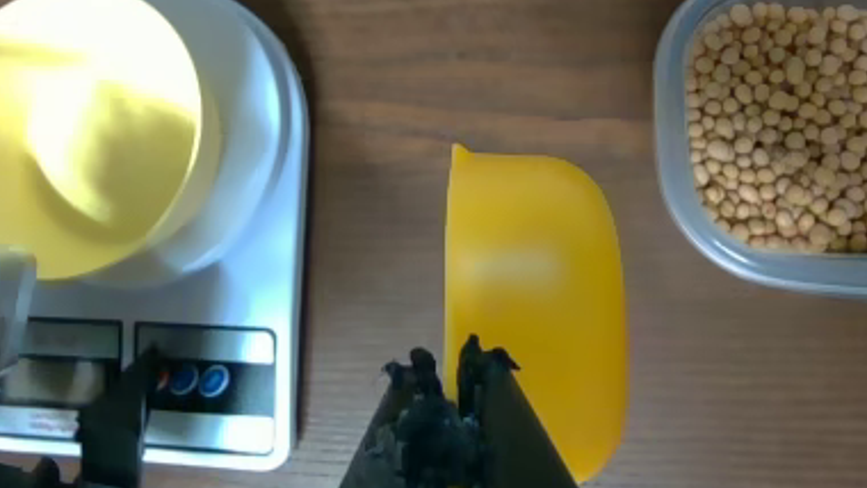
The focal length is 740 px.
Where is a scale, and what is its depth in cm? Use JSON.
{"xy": [201, 297], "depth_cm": 33.0}
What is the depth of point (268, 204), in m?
0.33
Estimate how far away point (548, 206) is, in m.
0.12
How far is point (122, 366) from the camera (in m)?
0.33
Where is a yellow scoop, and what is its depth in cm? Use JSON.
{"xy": [532, 272], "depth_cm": 11.7}
